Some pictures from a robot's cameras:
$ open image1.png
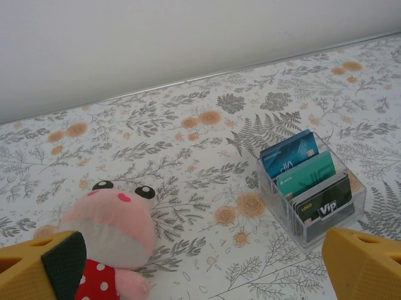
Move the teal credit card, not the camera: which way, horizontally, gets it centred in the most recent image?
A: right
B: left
B: left
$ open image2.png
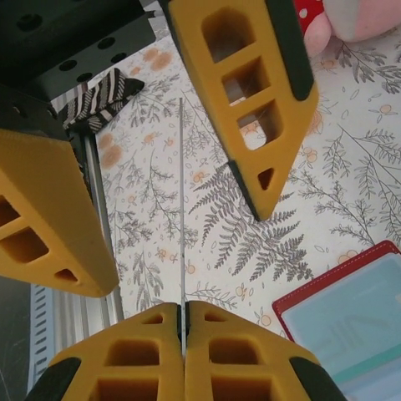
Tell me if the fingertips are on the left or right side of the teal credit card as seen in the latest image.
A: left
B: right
A: left
